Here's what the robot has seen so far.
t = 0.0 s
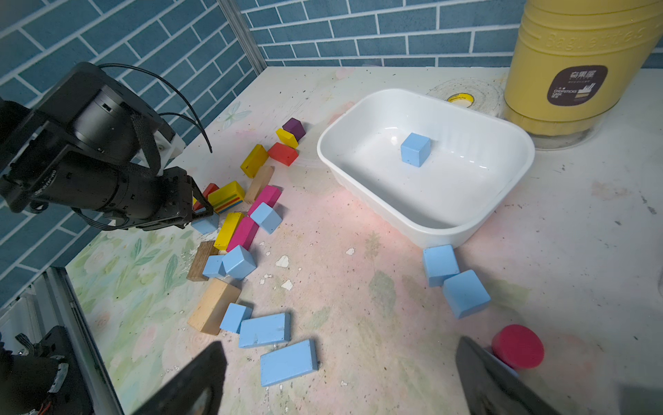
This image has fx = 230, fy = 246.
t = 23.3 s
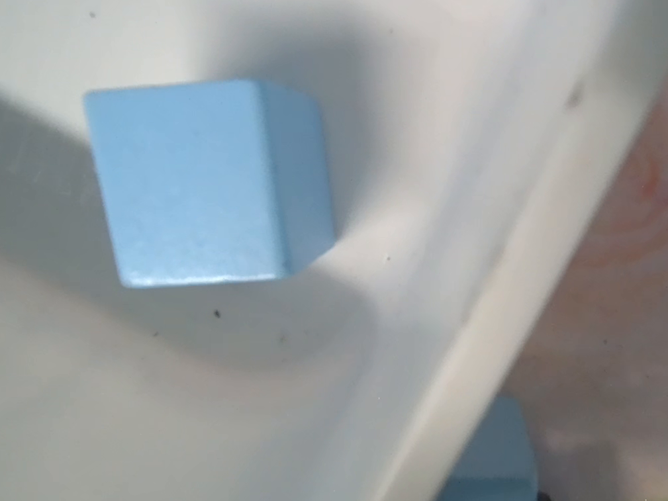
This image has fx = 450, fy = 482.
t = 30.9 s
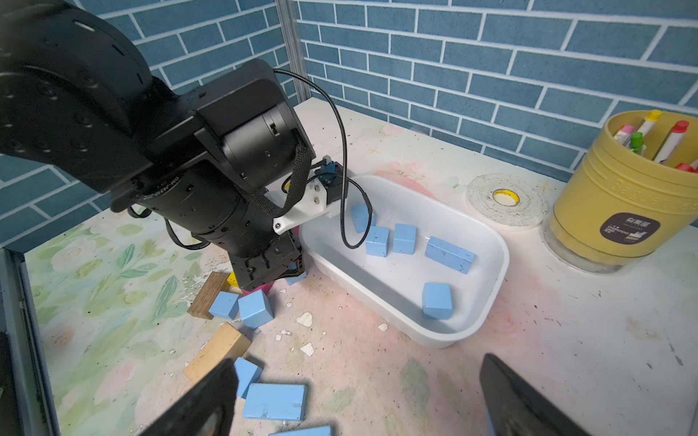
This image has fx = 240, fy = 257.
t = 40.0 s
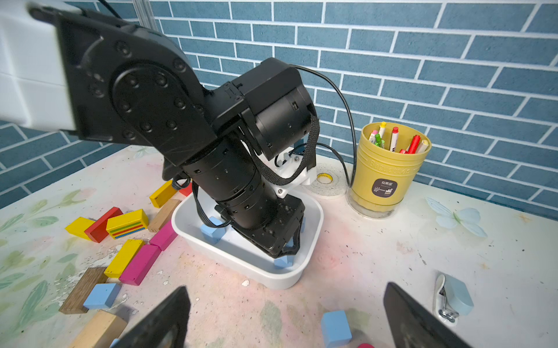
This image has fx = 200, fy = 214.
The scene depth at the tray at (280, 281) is 27.3 cm.
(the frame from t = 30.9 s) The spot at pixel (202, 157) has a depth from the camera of 15.8 cm.
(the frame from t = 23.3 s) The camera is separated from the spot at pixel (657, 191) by 8.8 cm.
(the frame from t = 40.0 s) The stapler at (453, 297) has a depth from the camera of 26.6 cm.
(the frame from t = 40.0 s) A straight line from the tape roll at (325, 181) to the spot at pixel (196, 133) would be 41.1 cm long.
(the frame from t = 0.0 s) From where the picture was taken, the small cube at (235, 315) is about 30.1 cm away.
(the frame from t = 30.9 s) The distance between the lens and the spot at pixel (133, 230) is 45.7 cm.
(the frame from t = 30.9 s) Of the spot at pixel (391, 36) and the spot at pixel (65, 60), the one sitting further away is the spot at pixel (391, 36).
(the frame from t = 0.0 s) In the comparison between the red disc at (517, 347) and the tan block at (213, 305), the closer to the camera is the red disc.
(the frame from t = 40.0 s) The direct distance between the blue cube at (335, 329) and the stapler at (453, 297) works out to 16.8 cm.
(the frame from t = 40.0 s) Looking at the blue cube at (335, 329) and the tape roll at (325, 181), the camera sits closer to the blue cube.
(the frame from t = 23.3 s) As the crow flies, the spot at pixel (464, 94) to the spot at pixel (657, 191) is 4.9 cm.
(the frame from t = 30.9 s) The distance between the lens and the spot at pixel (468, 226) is 32.7 cm.
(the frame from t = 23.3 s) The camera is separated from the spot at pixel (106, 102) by 8.4 cm.
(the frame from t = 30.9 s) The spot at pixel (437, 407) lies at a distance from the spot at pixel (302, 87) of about 80.7 cm.
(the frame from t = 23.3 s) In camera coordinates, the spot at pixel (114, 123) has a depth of 8.4 cm.
